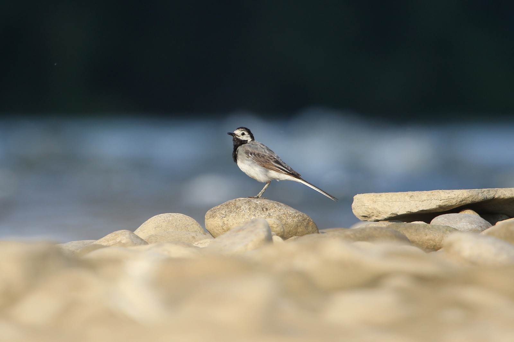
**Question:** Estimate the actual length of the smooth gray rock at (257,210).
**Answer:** 6 inches

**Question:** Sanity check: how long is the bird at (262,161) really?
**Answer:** 8 inches

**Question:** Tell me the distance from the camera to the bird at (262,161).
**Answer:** 39 inches

